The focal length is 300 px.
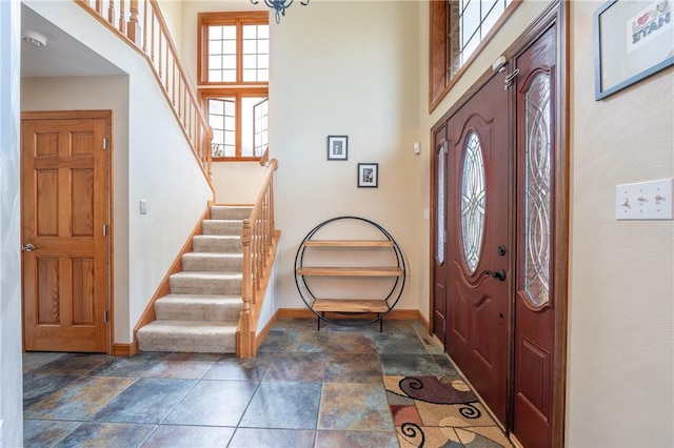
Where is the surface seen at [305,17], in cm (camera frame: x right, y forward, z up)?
(-37, 353, 245)

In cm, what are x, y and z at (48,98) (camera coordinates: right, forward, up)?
(-246, 254, 107)

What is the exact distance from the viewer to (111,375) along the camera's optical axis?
2221 mm

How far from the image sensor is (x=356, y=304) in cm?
321

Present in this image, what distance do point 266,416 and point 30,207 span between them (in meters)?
2.68

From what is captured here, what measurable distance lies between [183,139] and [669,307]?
157 inches

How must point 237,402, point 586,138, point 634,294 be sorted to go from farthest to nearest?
point 237,402, point 586,138, point 634,294

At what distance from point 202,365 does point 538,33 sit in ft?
9.85

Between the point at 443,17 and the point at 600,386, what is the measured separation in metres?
3.26

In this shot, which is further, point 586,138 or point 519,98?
point 519,98

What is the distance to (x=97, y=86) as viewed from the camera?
8.30ft

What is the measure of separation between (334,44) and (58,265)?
3.57 m

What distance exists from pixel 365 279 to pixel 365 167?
1318 millimetres

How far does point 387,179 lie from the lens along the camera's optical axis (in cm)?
354

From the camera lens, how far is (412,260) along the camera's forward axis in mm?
3514

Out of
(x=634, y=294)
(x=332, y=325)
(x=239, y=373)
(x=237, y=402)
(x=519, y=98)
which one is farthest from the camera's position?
(x=332, y=325)

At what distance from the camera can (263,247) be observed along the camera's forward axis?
3053mm

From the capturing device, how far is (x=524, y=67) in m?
1.47

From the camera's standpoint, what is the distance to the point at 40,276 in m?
2.57

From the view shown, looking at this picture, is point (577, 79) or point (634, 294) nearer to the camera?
point (634, 294)

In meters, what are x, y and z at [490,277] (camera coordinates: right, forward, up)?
(0.93, 1.80, -0.32)

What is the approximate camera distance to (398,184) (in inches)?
139

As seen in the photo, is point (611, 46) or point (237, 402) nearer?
point (611, 46)
